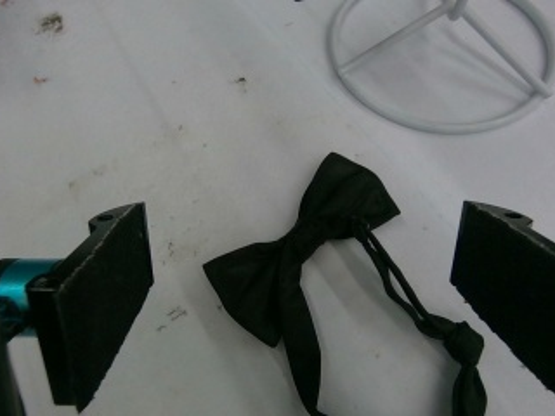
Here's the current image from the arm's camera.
Input: Is the camera more than 300 mm away from the surface at (167, 91)? Answer yes or no.
Output: no
Input: How far away from the viewer does the surface at (9, 156) sit? Use mm.
Output: 221
Input: Range to the surface at (188, 144)? Use mm.
Output: 218
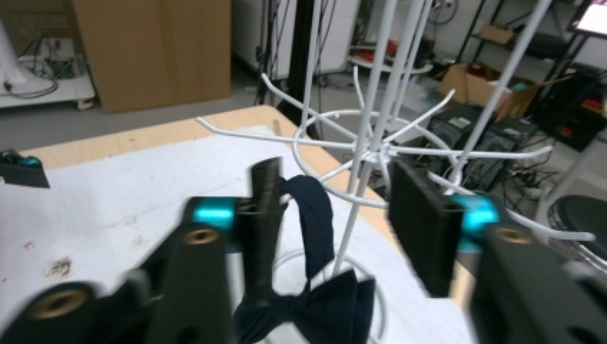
Input: Is the camera more than 30 mm away from the surface at (490, 204)? Answer yes or no.
Output: yes
Input: How far away from the viewer does the surface at (0, 161) sit? Use mm.
Output: 291
Input: Range to the surface at (586, 58)? Use mm.
Output: 2218
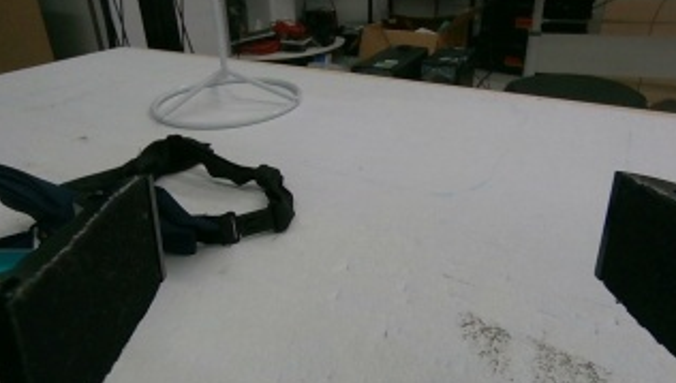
Input: Is the camera more than 700 mm away from the surface at (161, 103)? Answer yes or no.
Output: no
Input: How far away from the viewer does the surface at (330, 93) sit? Use mm.
Output: 442
Input: Range to the surface at (279, 185)? Use mm.
Output: 268
